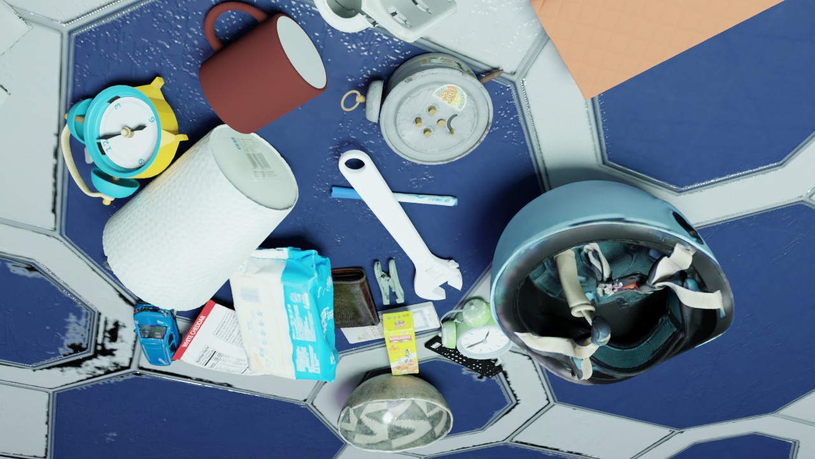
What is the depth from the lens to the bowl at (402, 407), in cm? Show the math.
Edges: (338, 418), (453, 418)
Actual size parallel to the image plane ≈ 18.0 cm
Size in the image = 453 − 338 = 115 px
Focal length ≈ 580 px
Distance = focal length × actual size / size in the image = 580 × 18.0 / 115 = 90.8 cm
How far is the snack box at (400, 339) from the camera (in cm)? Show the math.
Edges: (396, 311), (404, 374)
Actual size parallel to the image plane ≈ 8.9 cm
Size in the image = √((404 − 396)² + (374 − 311)²) = 64 px
Distance = focal length × actual size / size in the image = 580 × 8.9 / 64 = 80.7 cm
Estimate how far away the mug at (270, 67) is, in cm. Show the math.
Edges: (246, 3), (246, 133)
Actual size parallel to the image plane ≈ 11.3 cm
Size in the image = 133 − 3 = 130 px
Distance = focal length × actual size / size in the image = 580 × 11.3 / 130 = 50.4 cm
